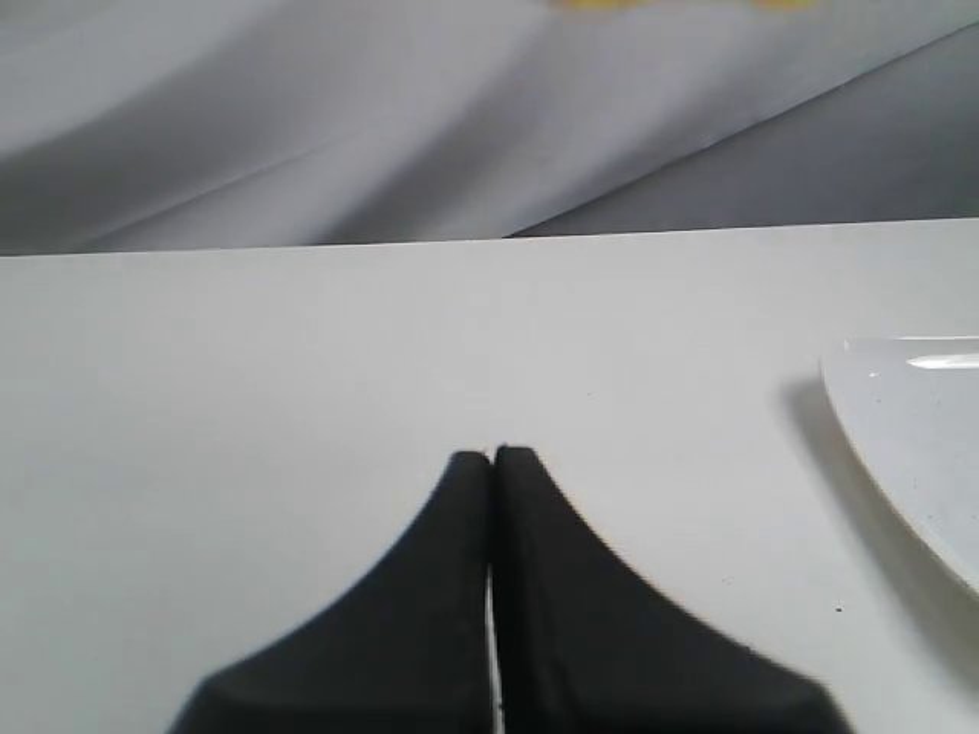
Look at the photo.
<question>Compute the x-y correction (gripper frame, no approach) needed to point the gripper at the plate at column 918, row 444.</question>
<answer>right by 9 inches, down by 5 inches</answer>
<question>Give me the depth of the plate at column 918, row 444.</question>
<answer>16 inches</answer>
